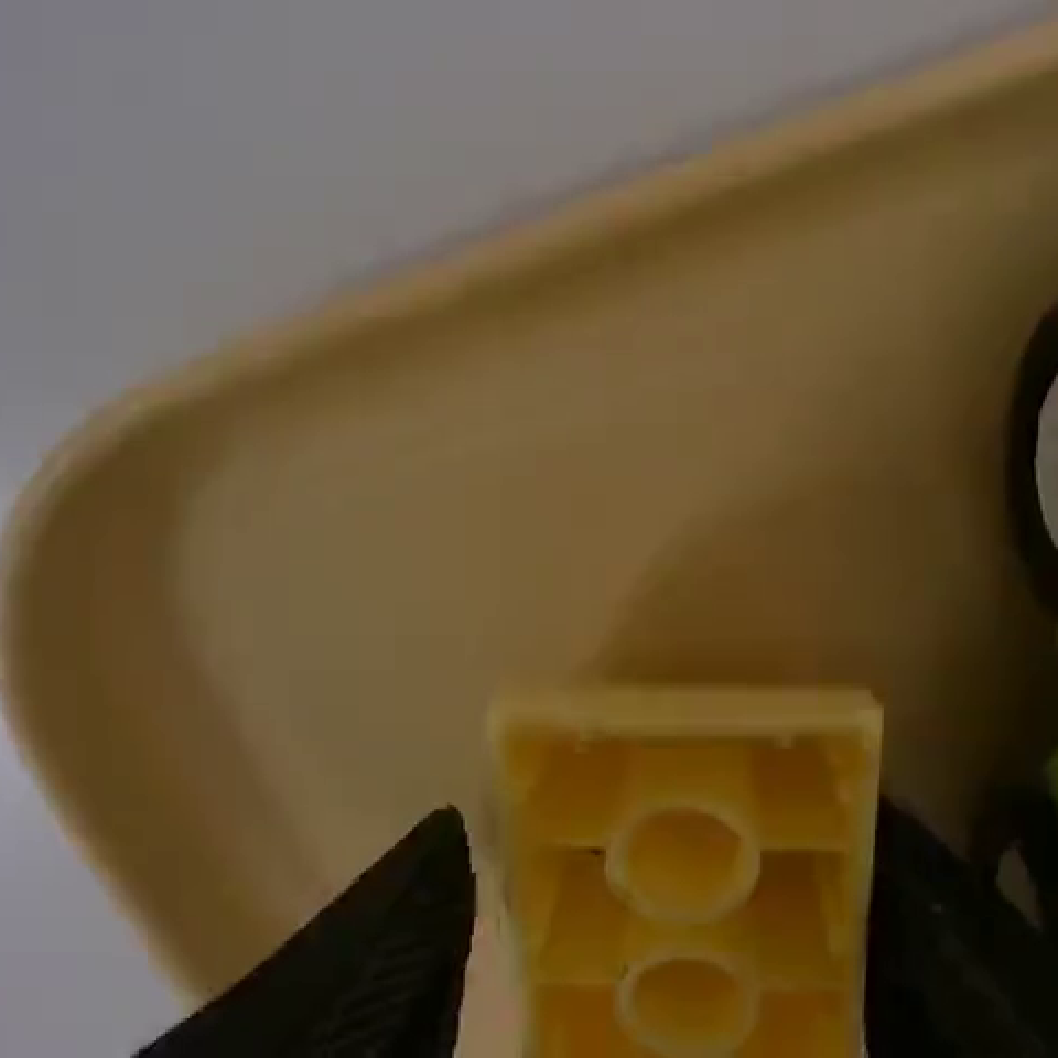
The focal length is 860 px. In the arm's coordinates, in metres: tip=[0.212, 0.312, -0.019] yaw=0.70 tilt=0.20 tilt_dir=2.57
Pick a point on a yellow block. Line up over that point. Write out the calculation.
Yellow block: pixel (686, 862)
Where the gripper would land: (664, 849)
Gap right in the image ≈ 0.002 m
Gap up in the image ≈ 0.010 m
Image right, in the arm's axes = (cos(yaw), sin(yaw)) = (cos(0.70), sin(0.70)) = (0.765, 0.644)
Image up, in the arm's axes = (-sin(yaw), cos(yaw)) = (-0.644, 0.765)
Move = gap right × image right + gap up × image up = 0.002 × (0.765, 0.644) + 0.010 × (-0.644, 0.765) = (-0.005, 0.009) m
Target = tip + move = (0.212, 0.312) + (-0.005, 0.009) = (0.207, 0.321) m
Distance to move = √((-0.005)² + 0.009²) = 0.010 m
Lined up before moving (within 0.02 m)? 0.010 < 0.02, so yes
